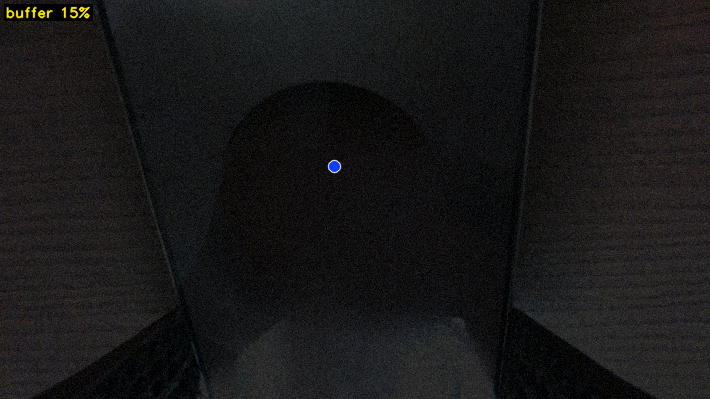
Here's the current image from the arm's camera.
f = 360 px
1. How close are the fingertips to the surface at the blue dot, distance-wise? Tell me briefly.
Around 1.7 in, I'd say.
